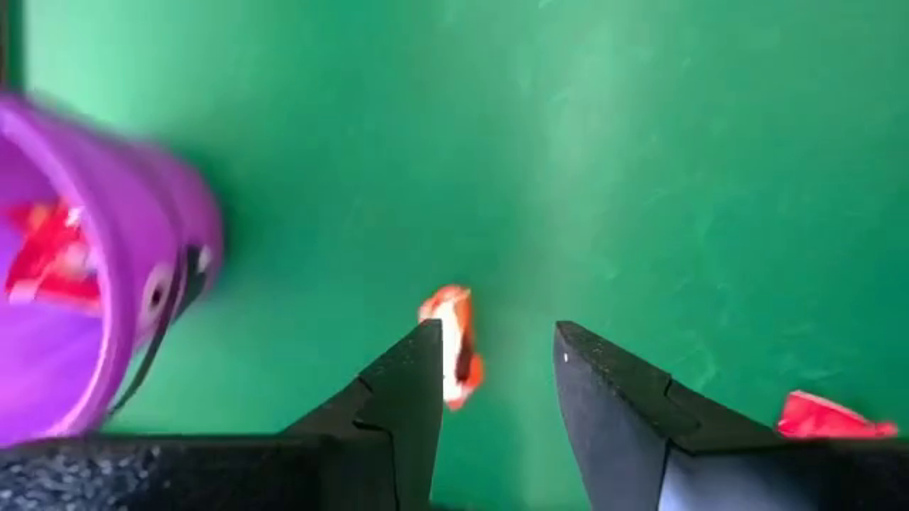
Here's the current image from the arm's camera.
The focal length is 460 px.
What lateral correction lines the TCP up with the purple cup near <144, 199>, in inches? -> left: 5.7
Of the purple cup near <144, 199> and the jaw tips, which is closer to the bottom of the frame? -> the jaw tips
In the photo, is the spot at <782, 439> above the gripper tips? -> no
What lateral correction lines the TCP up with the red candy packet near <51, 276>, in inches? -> left: 9.0
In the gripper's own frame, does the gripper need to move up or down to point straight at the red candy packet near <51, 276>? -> down
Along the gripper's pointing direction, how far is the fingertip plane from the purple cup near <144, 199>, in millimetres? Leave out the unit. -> 96
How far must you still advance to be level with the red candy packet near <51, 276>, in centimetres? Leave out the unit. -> 12.8
